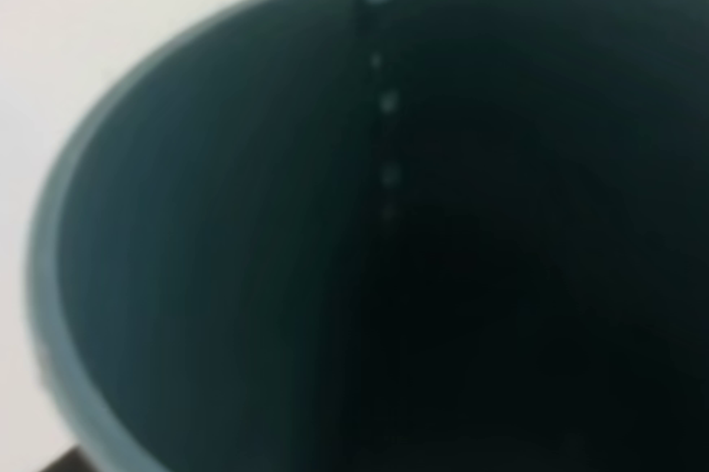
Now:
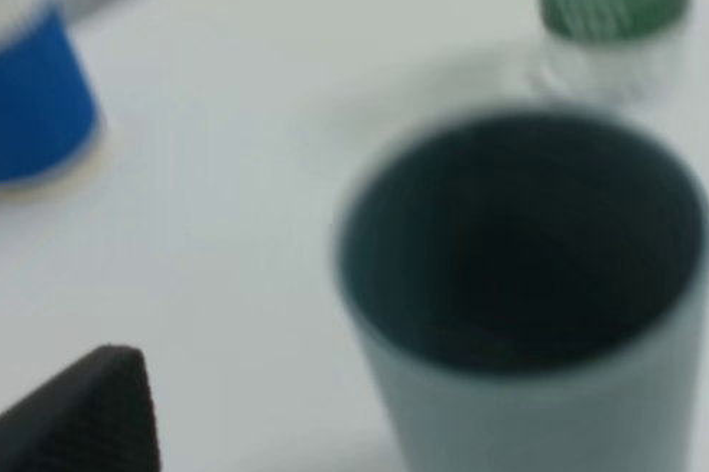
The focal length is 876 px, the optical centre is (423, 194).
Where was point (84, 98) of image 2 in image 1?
out of view
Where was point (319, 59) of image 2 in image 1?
[212, 13]
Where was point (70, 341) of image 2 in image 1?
out of view
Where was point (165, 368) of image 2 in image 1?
out of view
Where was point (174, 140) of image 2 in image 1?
[1, 112]
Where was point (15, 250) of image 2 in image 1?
out of view
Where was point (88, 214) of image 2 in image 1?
out of view
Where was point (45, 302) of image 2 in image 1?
out of view
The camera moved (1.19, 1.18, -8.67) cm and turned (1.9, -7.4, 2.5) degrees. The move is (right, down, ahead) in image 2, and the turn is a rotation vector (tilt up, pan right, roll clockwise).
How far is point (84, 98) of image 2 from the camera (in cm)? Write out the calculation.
Same point in image 1: out of view, so can't triangulate
Estimated depth: about 36.4 cm
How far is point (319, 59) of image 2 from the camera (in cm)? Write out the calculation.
Same point in image 1: (212, 13)
Lens distortion: small
With the camera's turn undone = (212, 13) rotated by (-1.9, 7.4, -2.5) degrees = (323, 54)
Shift in y = 54 - 59 = -5 px, too small to triangulate
Estimated depth: about 40.6 cm
